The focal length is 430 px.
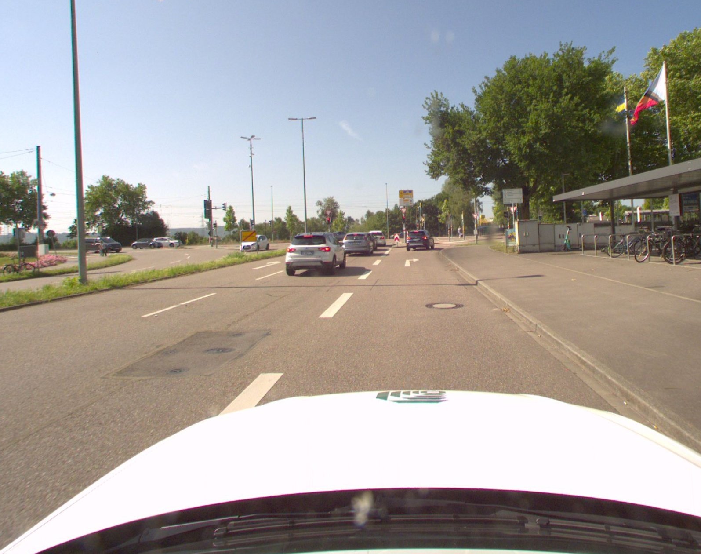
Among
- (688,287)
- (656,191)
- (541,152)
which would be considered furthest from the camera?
(541,152)

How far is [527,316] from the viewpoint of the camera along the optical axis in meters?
6.71

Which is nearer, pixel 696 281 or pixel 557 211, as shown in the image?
pixel 696 281

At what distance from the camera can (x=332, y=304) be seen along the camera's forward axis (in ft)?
30.4

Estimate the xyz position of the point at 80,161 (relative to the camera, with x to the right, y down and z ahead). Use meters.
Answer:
(-7.89, -3.45, 13.51)

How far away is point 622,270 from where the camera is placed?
10.9 meters

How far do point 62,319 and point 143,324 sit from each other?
2.05m

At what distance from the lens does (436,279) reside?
42.7 ft

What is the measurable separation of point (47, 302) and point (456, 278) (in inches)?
421

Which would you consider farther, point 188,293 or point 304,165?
point 304,165

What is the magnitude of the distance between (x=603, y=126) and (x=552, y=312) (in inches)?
635

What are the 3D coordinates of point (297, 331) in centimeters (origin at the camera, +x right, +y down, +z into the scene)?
(-78, 82, 698)

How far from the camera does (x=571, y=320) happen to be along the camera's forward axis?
20.0 ft

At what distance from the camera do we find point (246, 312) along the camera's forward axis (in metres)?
8.91

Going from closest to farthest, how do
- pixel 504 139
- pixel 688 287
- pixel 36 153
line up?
pixel 688 287
pixel 504 139
pixel 36 153

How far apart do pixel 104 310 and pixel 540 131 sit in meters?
17.9

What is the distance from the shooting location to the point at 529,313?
692 cm

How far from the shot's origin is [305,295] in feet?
35.9

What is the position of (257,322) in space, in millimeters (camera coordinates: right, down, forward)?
(-1548, 760, 7810)

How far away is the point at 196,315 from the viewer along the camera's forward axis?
8716 millimetres

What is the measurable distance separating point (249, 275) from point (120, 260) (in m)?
27.7

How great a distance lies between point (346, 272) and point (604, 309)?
1075 cm

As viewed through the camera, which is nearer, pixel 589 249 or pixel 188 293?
pixel 188 293
